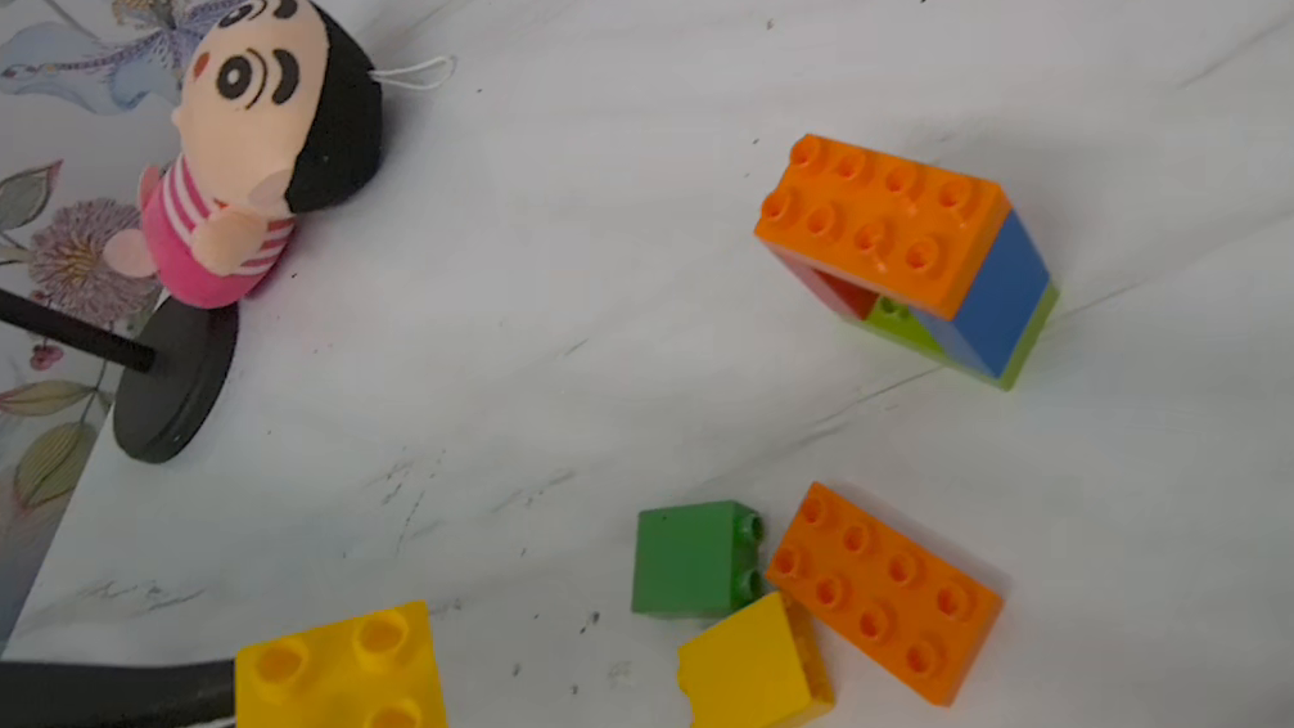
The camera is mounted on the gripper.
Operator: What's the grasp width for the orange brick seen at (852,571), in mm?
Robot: 30 mm
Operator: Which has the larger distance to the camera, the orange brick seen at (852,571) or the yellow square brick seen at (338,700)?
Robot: The orange brick
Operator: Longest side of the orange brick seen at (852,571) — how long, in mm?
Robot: 63 mm
